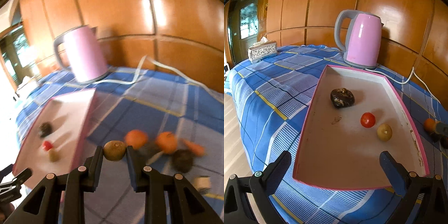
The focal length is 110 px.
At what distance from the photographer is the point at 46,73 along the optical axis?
1.112 metres

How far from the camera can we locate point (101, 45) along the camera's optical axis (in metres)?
0.484

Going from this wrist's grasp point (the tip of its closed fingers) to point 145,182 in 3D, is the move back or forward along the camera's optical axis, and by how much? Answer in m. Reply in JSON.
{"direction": "back", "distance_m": 0.068}

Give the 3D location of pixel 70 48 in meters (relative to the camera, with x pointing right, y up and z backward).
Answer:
(-0.156, 0.244, -0.330)

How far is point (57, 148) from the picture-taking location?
0.211m

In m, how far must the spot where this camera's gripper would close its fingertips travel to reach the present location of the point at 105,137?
0.093

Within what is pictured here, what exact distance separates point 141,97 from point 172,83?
143 mm

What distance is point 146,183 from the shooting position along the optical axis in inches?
2.25

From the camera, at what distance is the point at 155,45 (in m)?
0.342

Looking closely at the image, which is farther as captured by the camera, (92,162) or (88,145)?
(88,145)

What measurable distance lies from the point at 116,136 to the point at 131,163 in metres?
0.136

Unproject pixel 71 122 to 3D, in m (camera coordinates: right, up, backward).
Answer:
(-0.109, -0.025, -0.267)

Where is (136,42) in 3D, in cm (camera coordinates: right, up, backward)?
(10.4, 30.2, -37.5)

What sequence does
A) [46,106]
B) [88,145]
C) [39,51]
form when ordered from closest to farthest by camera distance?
[88,145], [46,106], [39,51]

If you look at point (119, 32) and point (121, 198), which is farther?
point (119, 32)

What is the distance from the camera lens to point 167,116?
0.229m

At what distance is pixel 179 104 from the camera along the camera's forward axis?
9.72 inches

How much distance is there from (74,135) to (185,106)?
29.6cm

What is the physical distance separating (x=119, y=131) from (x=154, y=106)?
0.376ft

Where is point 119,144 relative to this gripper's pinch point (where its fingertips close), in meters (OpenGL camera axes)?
(0.004, 0.011, 0.014)

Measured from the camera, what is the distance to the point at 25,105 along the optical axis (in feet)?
1.592

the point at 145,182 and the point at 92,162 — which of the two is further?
the point at 92,162

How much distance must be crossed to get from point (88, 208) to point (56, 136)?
185 millimetres

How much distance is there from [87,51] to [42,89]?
1.447 ft

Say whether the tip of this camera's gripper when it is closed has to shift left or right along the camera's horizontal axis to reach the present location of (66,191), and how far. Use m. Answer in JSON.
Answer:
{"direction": "left", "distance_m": 0.031}

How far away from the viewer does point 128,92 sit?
31.3 centimetres

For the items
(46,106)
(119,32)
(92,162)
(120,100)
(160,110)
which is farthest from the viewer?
(119,32)
